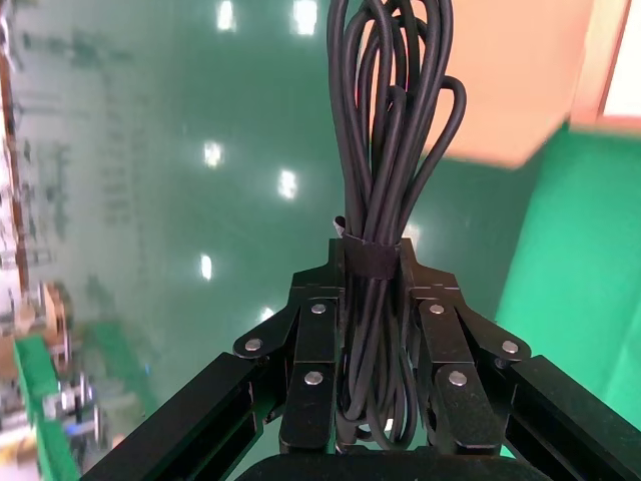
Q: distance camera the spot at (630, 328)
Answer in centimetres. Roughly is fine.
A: around 35 centimetres
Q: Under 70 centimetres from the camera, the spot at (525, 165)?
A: yes
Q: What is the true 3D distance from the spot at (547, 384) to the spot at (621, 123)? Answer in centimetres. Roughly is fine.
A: around 34 centimetres
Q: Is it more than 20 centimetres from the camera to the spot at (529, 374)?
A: no
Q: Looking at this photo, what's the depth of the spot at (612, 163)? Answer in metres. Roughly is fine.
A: around 0.35 metres
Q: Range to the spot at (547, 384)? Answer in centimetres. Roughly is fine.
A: around 9 centimetres
